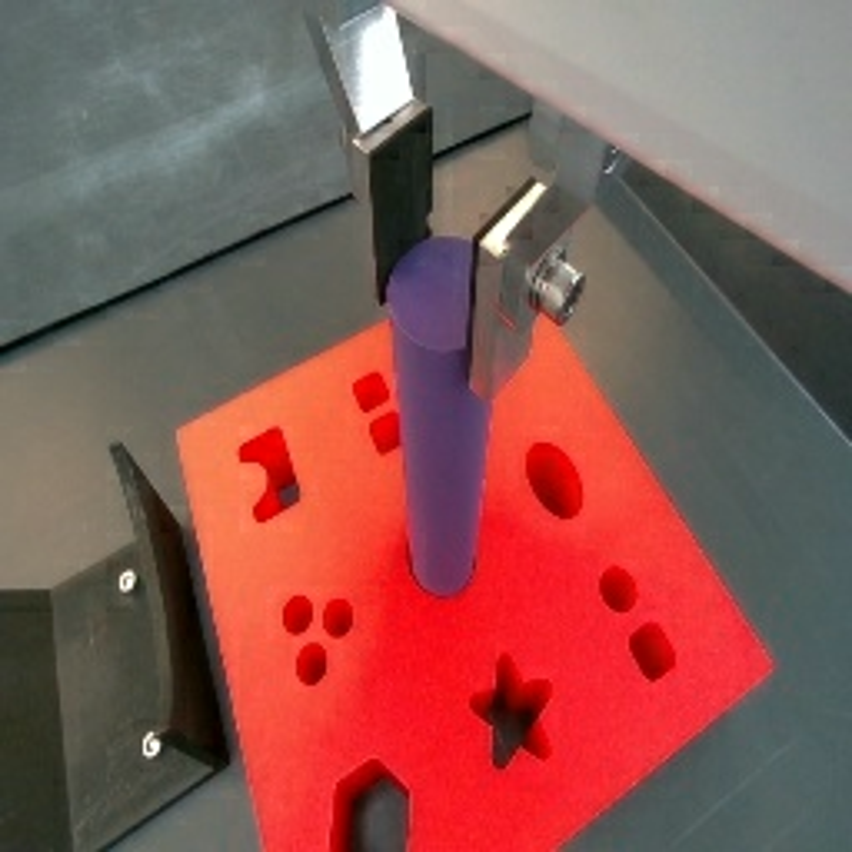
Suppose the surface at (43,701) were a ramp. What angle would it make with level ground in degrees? roughly 53 deg
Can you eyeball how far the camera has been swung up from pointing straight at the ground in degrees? roughly 33 deg
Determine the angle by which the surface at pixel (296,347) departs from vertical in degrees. roughly 90 deg
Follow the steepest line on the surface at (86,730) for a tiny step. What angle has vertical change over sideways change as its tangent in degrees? roughly 1 deg
